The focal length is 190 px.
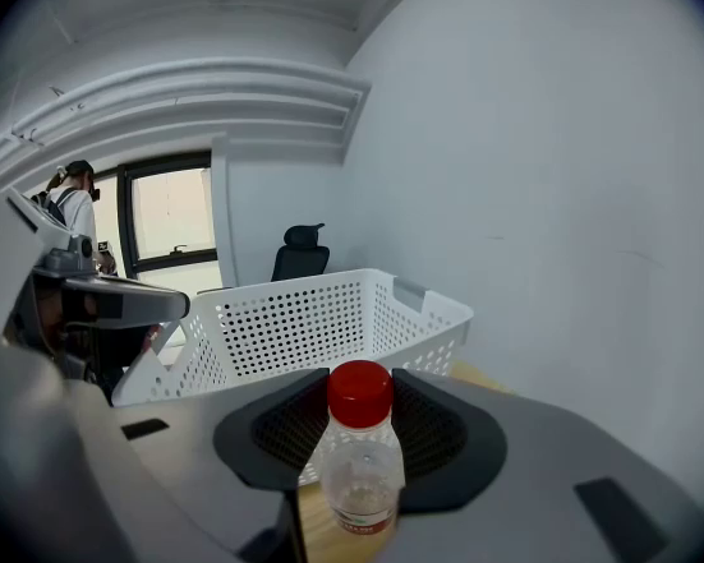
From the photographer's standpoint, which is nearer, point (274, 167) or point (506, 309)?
point (506, 309)

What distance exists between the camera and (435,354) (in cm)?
17.5

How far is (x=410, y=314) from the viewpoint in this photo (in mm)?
290

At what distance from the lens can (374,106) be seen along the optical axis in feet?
3.123

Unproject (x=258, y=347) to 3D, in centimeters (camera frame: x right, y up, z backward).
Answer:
(-18.0, -12.8, -34.7)

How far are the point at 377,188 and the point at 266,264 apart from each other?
1014 millimetres

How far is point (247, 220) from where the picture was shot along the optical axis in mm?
1326

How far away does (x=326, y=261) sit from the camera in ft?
3.342

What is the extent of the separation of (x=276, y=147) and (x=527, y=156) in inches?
60.83

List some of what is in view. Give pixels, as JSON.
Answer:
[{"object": "red-capped clear bottle", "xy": [362, 457]}]

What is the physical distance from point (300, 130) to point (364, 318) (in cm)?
159.6

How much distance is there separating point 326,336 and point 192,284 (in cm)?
171.7

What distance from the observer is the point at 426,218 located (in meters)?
0.806

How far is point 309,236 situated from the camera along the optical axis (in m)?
1.114

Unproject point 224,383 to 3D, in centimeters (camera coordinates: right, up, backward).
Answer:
(-23.5, -18.8, -30.2)

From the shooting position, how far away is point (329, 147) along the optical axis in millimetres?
1397

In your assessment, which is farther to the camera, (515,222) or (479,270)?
(479,270)

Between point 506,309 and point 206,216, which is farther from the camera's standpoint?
point 206,216
